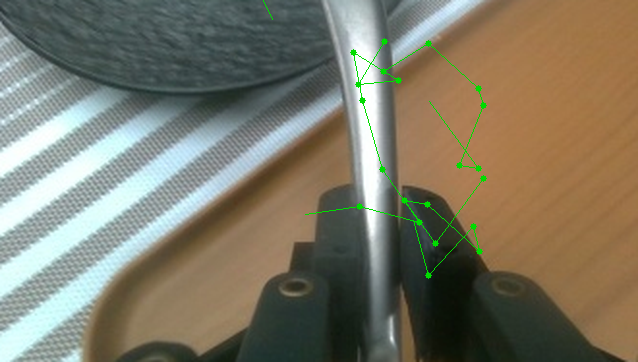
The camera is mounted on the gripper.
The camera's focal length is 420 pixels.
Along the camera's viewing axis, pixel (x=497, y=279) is 70 mm out.
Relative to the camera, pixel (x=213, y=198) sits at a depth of 176 mm.
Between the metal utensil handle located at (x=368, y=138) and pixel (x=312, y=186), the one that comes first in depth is the metal utensil handle located at (x=368, y=138).
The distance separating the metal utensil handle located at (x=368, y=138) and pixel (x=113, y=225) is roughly 123 mm.
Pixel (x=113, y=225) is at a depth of 171 mm.
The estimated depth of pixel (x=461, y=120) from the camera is 186 mm.
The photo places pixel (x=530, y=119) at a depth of 188 mm.
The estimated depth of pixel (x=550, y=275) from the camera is 163 mm.
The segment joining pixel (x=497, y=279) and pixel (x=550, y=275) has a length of 113 mm.
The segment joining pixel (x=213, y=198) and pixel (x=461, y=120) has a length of 113 mm.
